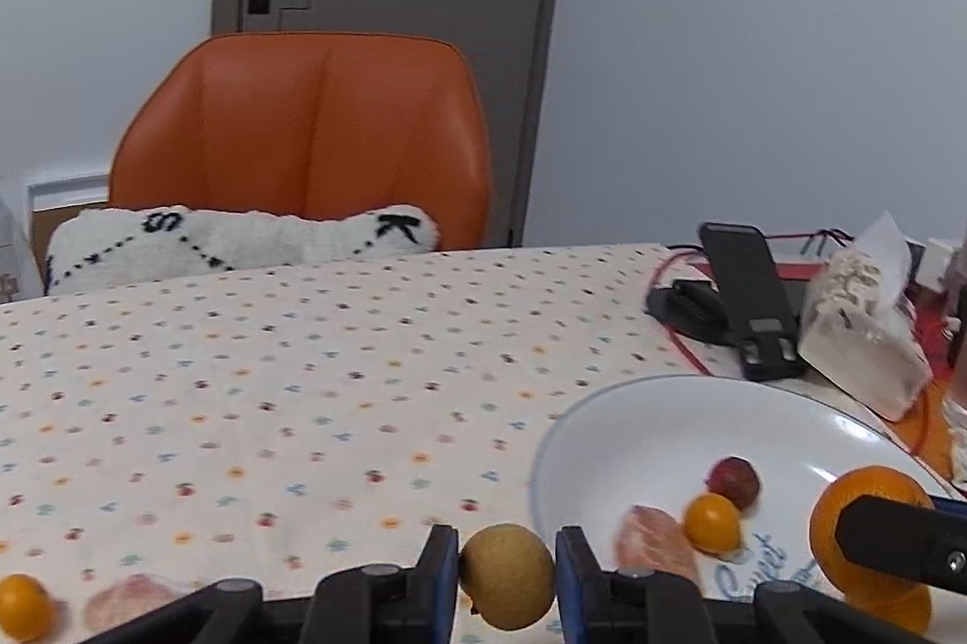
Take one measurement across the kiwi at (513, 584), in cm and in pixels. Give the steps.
True size ~ 2.4 cm
Endpoints: (484, 529), (534, 622)
Apparent size = sqrt((534 - 484)**2 + (622 - 529)**2) = 106 px
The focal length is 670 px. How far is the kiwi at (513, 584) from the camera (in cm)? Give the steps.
Depth = focal length * true size / apparent size = 670 * 2.4 / 106 = 15.2 cm
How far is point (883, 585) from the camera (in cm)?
16.3
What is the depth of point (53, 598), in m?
0.204
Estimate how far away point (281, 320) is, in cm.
40.7
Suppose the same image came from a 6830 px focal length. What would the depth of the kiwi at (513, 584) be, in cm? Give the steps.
Depth = focal length * true size / apparent size = 6830 * 2.4 / 106 = 154.6 cm
